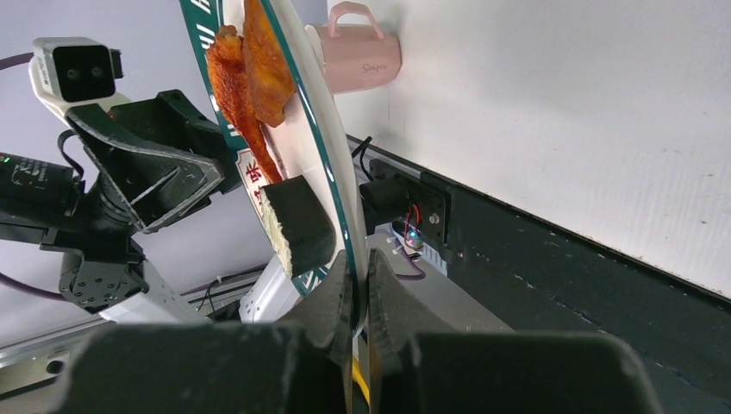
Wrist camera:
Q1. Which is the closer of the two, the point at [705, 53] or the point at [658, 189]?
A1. the point at [705, 53]

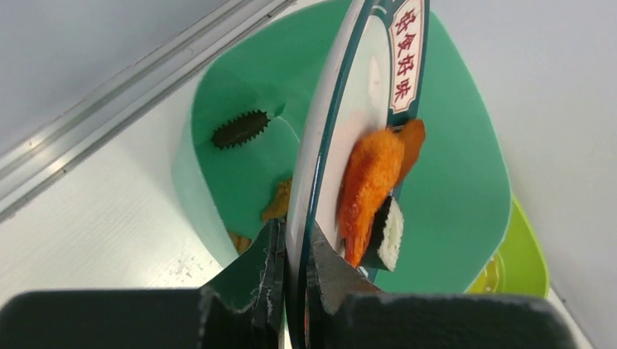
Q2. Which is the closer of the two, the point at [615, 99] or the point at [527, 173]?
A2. the point at [615, 99]

